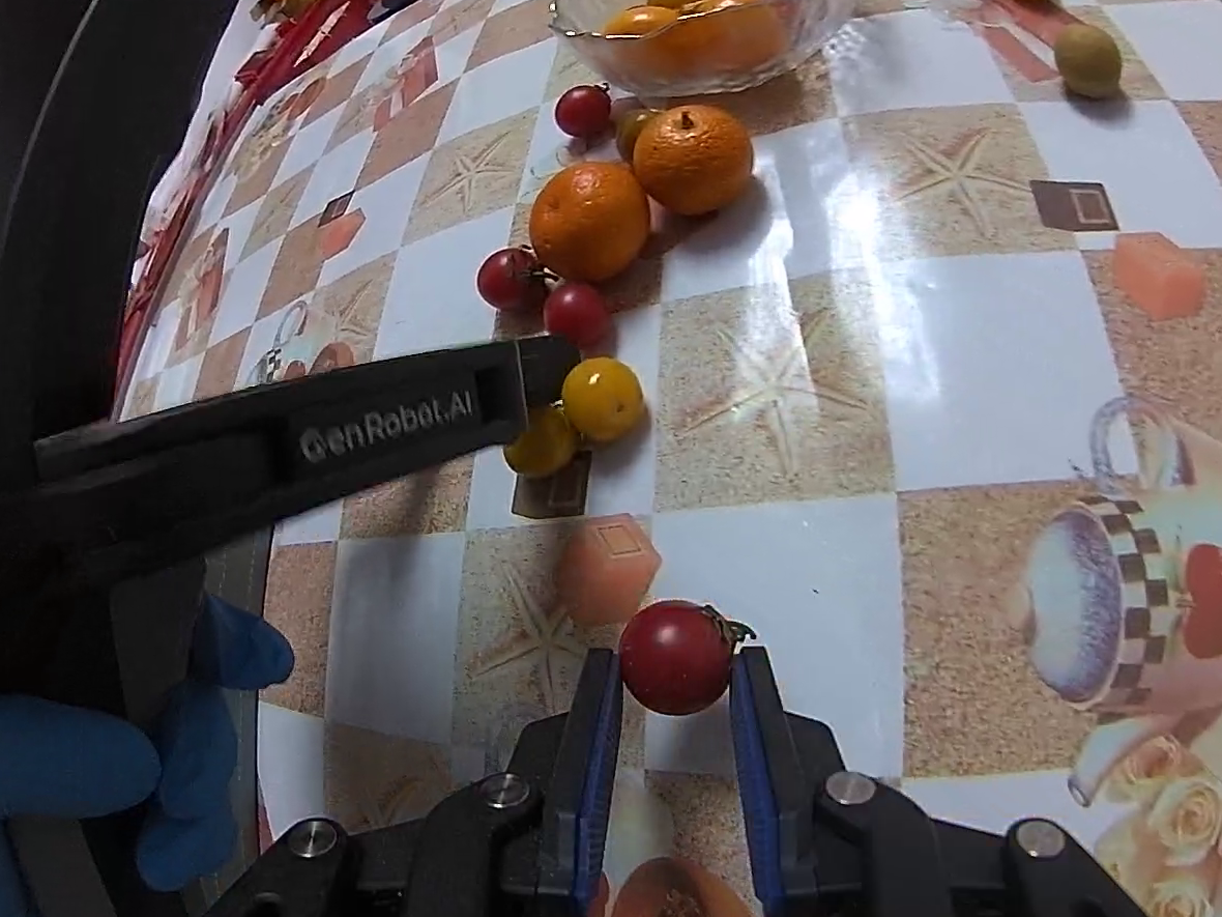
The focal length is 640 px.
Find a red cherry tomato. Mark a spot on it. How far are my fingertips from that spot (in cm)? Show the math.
Where the fingertips would meet: pixel (677, 685), depth ≈ 12.9 cm
Red cherry tomato: pixel (677, 655), depth ≈ 11.0 cm
Forward = object depth − fingertip depth = 11.0 − 12.9 = -1.9 cm
Right of the fingertips ≈ 0.0 cm
Down from the fingertips ≈ -1.1 cm
Distance = √(forward² + right² + down²) = √((-1.9)² + 0.0² + (-1.1)²) = 2.2 cm
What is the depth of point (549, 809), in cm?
7.2
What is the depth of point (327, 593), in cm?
20.9
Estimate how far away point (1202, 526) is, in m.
0.112
